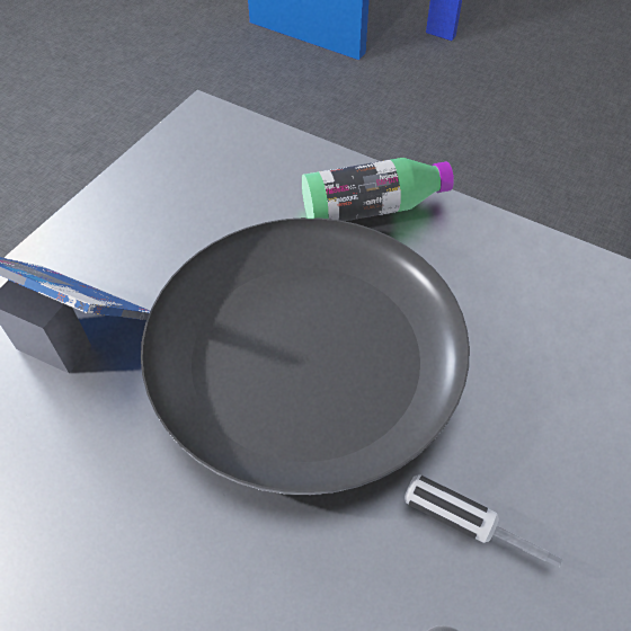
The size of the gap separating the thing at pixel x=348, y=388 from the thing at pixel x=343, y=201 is 0.6 cm.
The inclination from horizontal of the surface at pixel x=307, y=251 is 26 deg.
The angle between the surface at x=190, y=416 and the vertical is 66 deg.
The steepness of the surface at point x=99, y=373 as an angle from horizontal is 0 deg.
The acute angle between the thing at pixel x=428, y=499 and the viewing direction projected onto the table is 61 deg.
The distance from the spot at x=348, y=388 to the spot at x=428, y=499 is 12.1 cm.
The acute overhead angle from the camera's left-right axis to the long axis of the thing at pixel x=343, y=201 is 14 deg.
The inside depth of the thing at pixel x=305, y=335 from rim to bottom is 3.1 cm.
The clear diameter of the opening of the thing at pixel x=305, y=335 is 27.2 cm.
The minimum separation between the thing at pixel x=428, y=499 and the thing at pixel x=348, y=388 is 1.1 cm.
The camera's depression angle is 54 deg.
